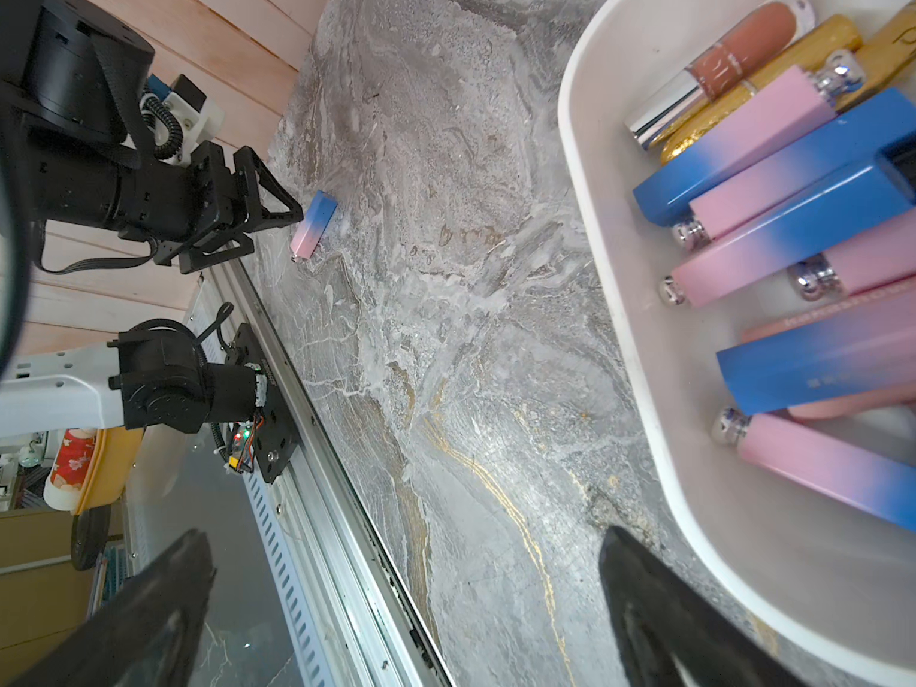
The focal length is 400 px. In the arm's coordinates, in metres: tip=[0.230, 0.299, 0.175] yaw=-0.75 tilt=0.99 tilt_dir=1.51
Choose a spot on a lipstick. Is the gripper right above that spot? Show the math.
Lipstick: at (883, 498)
Spot straight below the gripper: (629, 488)
Offset right in the image ~ 0.087 m
Offset up in the image ~ 0.007 m (measured in the arm's xy plane; from this camera angle, the point appears below the landing spot)
Image right, in the arm's axes = (cos(yaw), sin(yaw)) = (cos(-0.75), sin(-0.75)) = (0.732, -0.682)
Image up, in the arm's axes = (-sin(yaw), cos(yaw)) = (0.682, 0.732)
Move = offset right * image right + offset up * image up = 0.087 * (0.732, -0.682) + 0.007 * (0.682, 0.732) = (0.068, -0.054) m
Goal = tip + move = (0.230, 0.299) + (0.068, -0.054) = (0.298, 0.245) m
Length of the move = sqrt(0.068**2 + (-0.054)**2) = 0.087 m
Lined up (within 0.02 m)? 0.087 >= 0.02, so no
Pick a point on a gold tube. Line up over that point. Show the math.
Gold tube: at (836, 34)
Spot straight below the gripper: (629, 488)
Offset right in the image ~ 0.103 m
Offset up in the image ~ 0.171 m
Image right, in the arm's axes = (cos(yaw), sin(yaw)) = (cos(-0.75), sin(-0.75)) = (0.732, -0.682)
Image up, in the arm's axes = (-sin(yaw), cos(yaw)) = (0.682, 0.732)
Move = offset right * image right + offset up * image up = 0.103 * (0.732, -0.682) + 0.171 * (0.682, 0.732) = (0.192, 0.055) m
Goal = tip + move = (0.230, 0.299) + (0.192, 0.055) = (0.422, 0.354) m
Length of the move = sqrt(0.192**2 + 0.055**2) = 0.200 m
Lined up before moving (within 0.02 m)? 0.200 >= 0.02, so no
